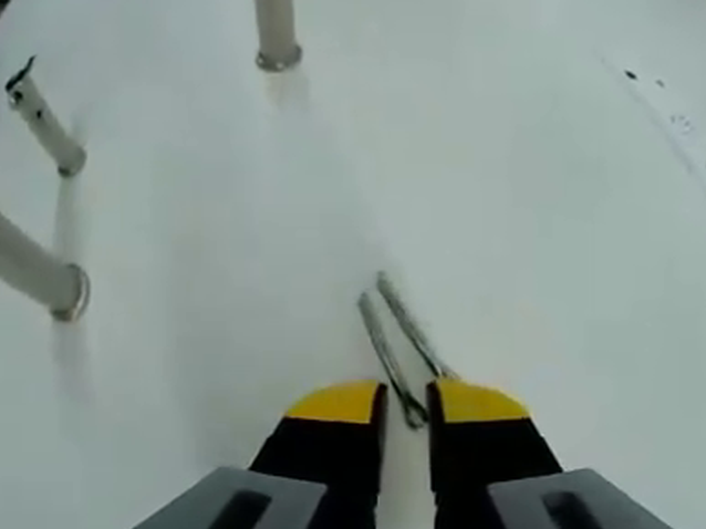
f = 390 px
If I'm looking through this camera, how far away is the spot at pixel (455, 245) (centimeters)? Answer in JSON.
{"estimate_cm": 15.0}
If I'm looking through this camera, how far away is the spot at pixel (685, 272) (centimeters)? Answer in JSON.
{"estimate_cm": 14.5}
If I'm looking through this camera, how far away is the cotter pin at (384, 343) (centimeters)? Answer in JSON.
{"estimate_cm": 13.5}
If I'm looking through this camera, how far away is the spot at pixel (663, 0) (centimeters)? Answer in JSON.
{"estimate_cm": 29.1}
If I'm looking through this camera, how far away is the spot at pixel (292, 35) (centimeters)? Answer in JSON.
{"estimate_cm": 17.3}
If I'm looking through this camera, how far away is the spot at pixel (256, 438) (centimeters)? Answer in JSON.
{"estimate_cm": 12.1}
